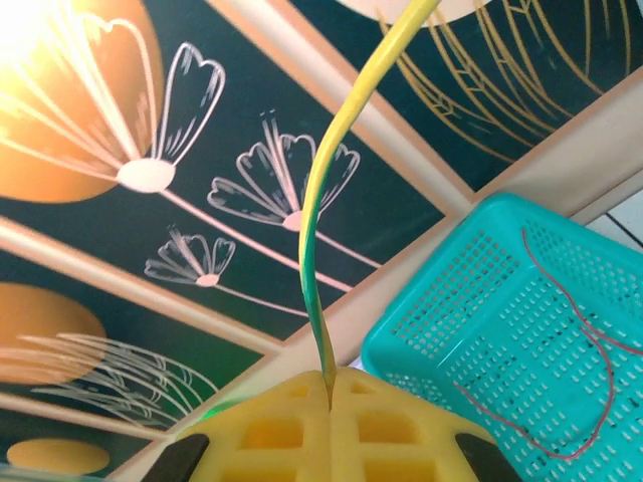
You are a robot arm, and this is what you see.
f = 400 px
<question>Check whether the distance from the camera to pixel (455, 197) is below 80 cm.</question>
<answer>yes</answer>
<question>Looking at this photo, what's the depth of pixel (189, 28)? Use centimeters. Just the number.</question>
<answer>32</answer>
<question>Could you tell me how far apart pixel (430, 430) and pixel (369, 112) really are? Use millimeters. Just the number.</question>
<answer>361</answer>
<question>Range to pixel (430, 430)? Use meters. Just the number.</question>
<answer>0.06</answer>
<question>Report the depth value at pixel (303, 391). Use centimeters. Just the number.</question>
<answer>8</answer>
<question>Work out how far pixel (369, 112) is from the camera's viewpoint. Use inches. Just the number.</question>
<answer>15</answer>
